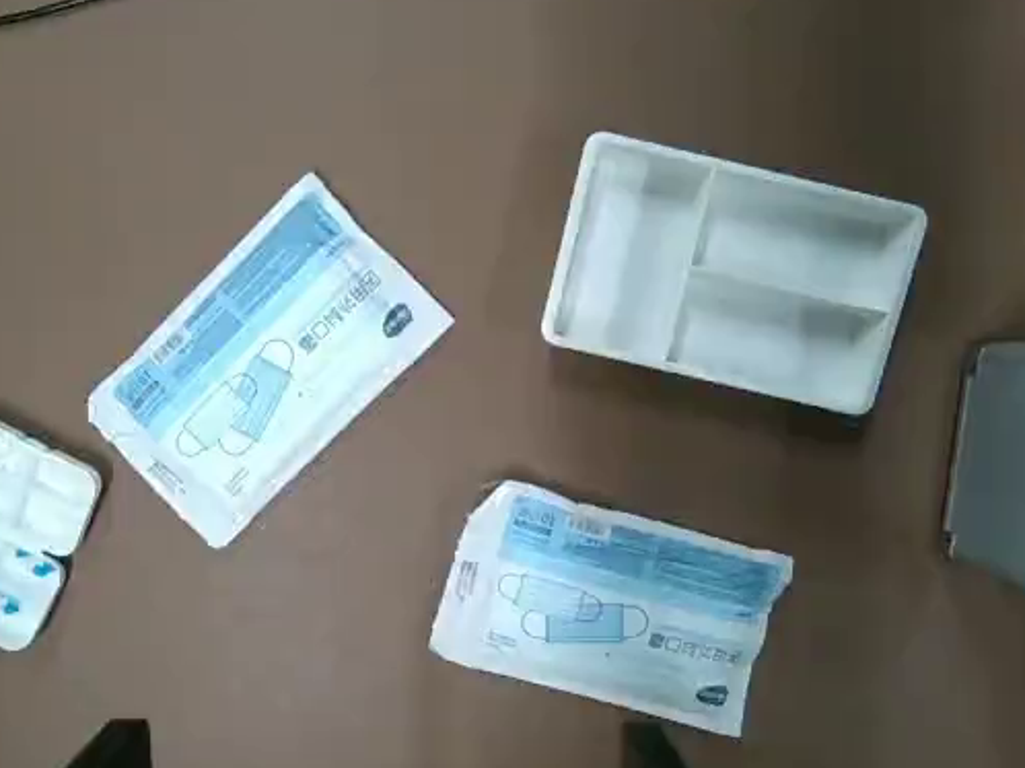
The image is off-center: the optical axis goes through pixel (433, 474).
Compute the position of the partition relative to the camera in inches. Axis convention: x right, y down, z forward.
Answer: (8.5, -5.7, 22.4)
